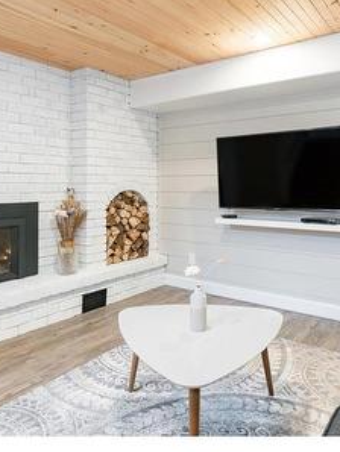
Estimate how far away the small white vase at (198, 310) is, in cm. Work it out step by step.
Opposite edges: (198, 283), (198, 332)
Actual size ~ 24.6 cm
Apparent size = 332 - 283 = 49 px
Focal length ~ 380 px
Distance from the camera = focal length * actual size / apparent size = 380 * 24.6 / 49 = 190.8 cm
